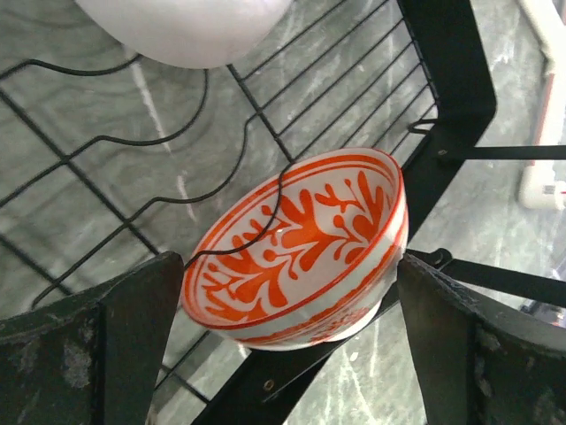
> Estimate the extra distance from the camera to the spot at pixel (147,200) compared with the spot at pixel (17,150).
0.033 meters
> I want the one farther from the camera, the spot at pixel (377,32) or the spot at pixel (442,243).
The spot at pixel (442,243)
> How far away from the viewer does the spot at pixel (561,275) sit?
0.575 meters
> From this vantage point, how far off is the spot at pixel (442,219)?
0.366 meters
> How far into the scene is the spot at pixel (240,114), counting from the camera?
0.230 meters
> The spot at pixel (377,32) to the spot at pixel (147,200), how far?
0.215 meters
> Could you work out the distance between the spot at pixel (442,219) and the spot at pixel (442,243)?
0.024 meters
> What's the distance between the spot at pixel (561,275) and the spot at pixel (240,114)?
0.601 meters
